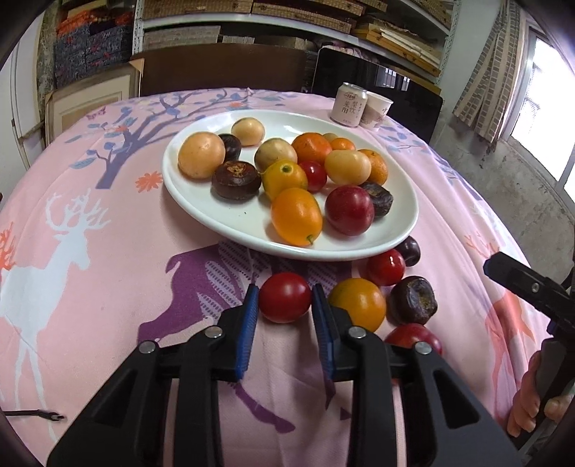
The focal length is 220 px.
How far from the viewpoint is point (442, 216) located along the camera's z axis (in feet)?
0.816

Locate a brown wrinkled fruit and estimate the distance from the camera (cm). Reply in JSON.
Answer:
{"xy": [413, 300], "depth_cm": 13.1}

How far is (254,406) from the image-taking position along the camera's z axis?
0.092 m

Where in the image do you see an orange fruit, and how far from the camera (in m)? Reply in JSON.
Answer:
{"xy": [358, 304], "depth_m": 0.115}

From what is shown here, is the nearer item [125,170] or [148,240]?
[148,240]

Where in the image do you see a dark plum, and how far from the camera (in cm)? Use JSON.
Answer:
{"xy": [408, 250], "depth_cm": 16.3}

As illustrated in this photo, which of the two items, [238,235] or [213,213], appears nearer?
[238,235]

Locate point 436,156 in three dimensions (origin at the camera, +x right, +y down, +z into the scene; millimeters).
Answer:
(362, -190, 409)

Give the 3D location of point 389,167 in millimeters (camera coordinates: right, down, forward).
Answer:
(130, -85, 241)

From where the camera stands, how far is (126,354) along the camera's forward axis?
0.302ft

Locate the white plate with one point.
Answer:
(201,212)

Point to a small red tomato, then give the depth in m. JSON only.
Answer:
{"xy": [285, 297], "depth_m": 0.115}

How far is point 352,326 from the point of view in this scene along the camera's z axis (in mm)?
84

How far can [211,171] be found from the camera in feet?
0.588

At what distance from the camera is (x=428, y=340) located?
96 mm

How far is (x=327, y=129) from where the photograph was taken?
28.8 cm

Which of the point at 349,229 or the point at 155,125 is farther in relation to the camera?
the point at 155,125

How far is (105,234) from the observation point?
14.1 cm

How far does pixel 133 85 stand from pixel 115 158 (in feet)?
2.980

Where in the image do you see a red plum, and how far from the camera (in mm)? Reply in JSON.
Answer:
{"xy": [413, 338], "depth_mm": 100}

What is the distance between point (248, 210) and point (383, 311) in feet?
0.406

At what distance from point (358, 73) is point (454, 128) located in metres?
0.868

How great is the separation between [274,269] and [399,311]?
0.094 m
